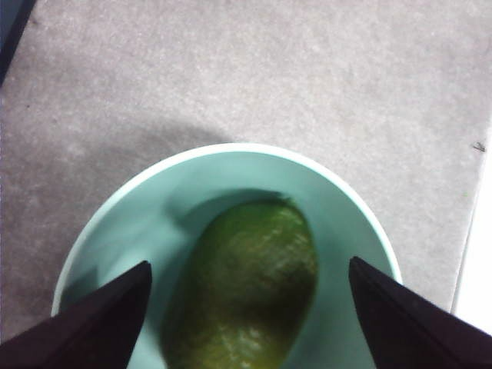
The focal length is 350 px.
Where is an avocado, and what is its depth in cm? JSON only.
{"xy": [246, 285], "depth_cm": 12.4}
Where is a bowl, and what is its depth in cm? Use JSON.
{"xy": [153, 207], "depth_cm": 14.4}
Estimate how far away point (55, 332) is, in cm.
7.8
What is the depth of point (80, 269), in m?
0.115
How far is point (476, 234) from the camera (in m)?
0.207
